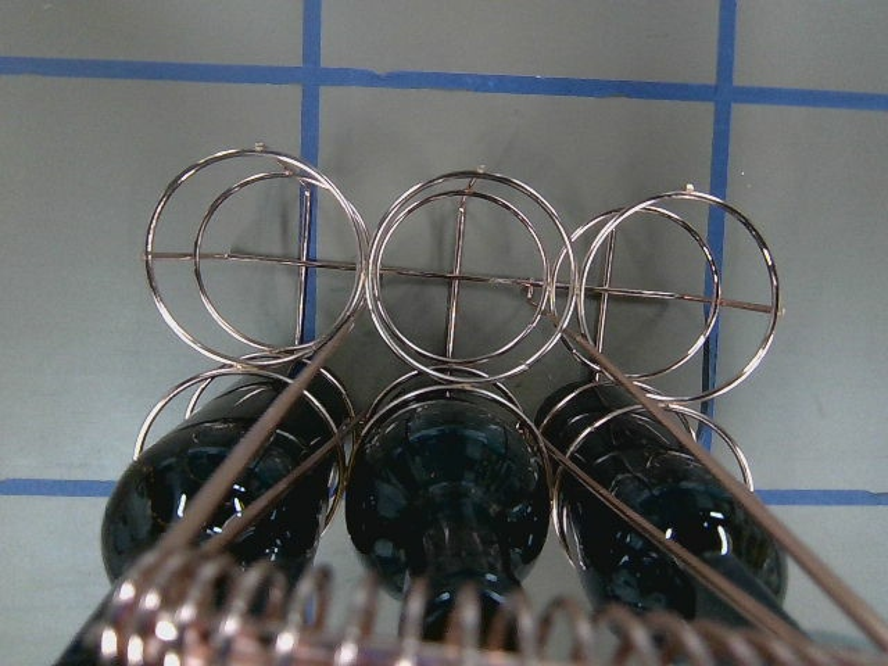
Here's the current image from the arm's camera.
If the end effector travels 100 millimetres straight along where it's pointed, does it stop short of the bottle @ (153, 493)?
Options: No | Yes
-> No
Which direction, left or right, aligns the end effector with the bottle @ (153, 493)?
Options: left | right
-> left
